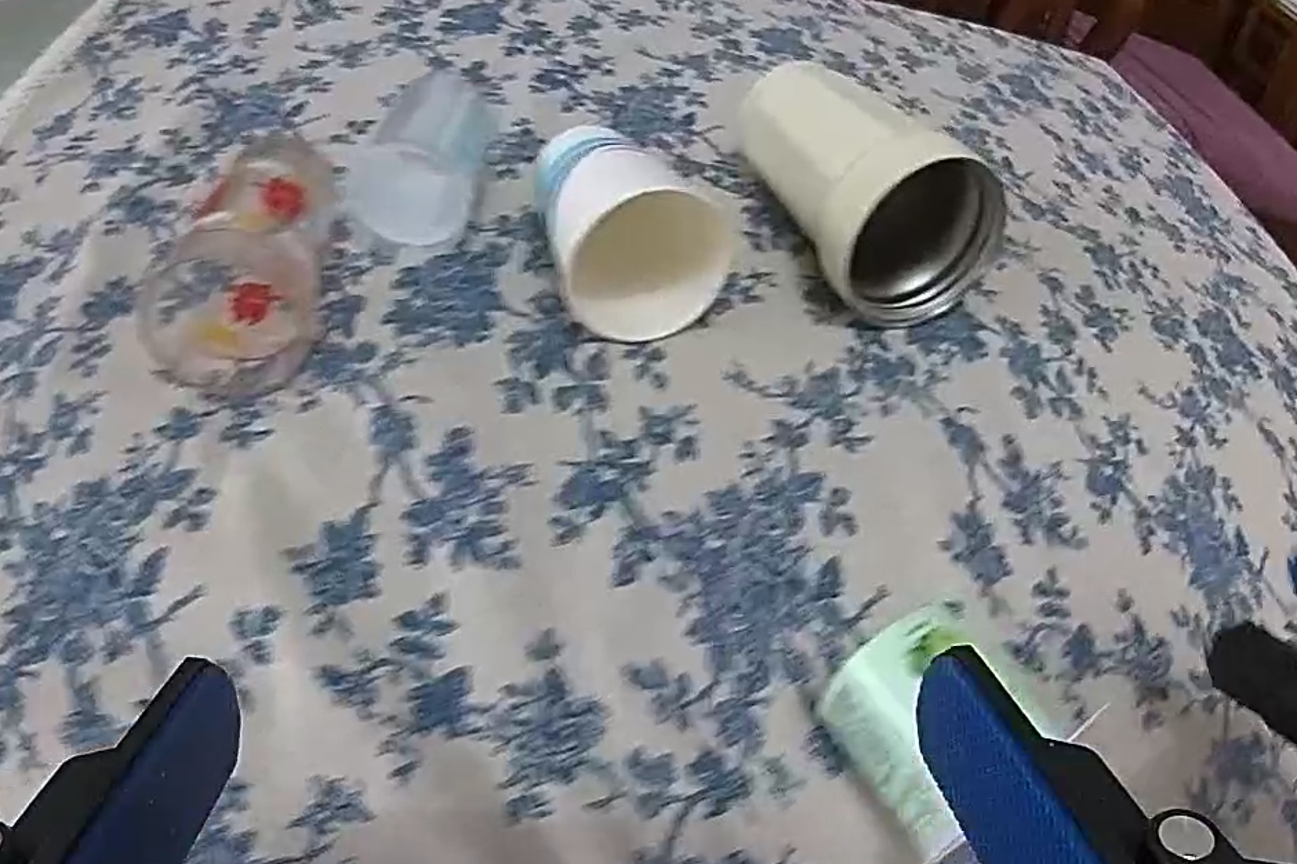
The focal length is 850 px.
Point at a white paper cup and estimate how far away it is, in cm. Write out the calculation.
Position in the image: (638, 240)
Edge pixels: (553, 250), (720, 204)
Size in pixels = sqrt((720 - 553)**2 + (250 - 204)**2) = 173 px
Actual size ~ 6.8 cm
Depth = focal length * actual size / size in pixels = 850 * 6.8 / 173 = 33.4 cm
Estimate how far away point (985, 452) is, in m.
0.33
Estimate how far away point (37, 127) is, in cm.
43.0
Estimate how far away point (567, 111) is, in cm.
47.7
